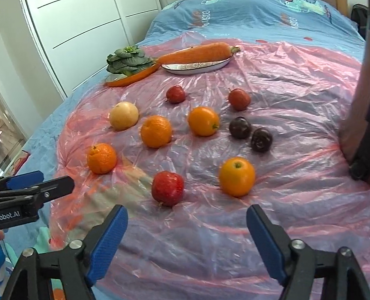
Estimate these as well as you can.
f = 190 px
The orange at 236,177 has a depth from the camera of 6.5 in.
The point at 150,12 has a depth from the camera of 54.3 in.
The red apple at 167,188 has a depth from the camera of 6.9 in.
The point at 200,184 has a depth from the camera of 7.4 in.
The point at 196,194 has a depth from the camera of 7.1 in.
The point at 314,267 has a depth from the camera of 1.9 in.
